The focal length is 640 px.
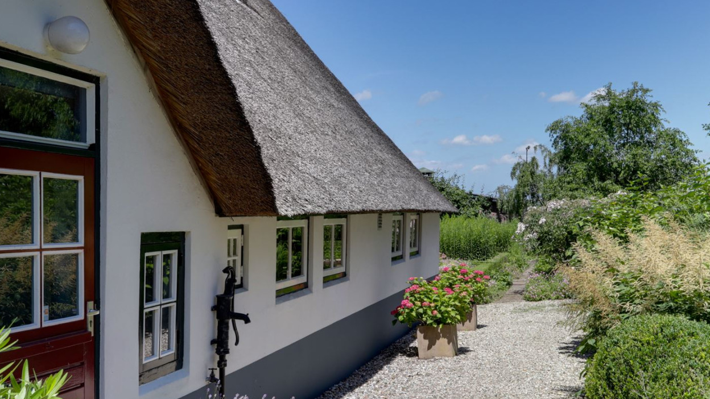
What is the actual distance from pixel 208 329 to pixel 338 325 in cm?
363

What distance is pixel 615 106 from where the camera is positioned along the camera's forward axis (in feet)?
103

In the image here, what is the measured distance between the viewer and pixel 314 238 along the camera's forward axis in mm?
8039

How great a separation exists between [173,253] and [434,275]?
10831mm

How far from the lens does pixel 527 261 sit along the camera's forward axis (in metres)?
24.1

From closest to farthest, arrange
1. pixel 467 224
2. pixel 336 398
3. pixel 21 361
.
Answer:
pixel 21 361 < pixel 336 398 < pixel 467 224

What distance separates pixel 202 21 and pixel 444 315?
7085 mm

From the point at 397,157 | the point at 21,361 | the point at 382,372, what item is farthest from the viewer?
the point at 397,157

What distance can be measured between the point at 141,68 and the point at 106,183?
0.94 m

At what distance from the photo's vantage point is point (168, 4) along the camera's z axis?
4.32 m

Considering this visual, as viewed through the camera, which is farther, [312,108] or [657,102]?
[657,102]

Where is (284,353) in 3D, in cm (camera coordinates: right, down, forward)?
(-78, 171, 702)

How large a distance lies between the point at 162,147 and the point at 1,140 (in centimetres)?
140

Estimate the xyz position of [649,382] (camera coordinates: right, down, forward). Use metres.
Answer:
(2.25, 1.40, 4.73)

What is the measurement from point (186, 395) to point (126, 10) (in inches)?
117

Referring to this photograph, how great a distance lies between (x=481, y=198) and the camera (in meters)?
35.4

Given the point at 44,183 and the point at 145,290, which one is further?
the point at 145,290

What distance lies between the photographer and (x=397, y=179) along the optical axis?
414 inches

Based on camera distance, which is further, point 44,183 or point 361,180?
point 361,180

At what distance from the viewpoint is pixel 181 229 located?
5.08 metres

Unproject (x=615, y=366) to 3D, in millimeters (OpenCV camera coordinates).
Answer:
(2202, 1408, 5251)

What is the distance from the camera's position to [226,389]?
5.75m

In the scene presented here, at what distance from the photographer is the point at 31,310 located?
3.72 m
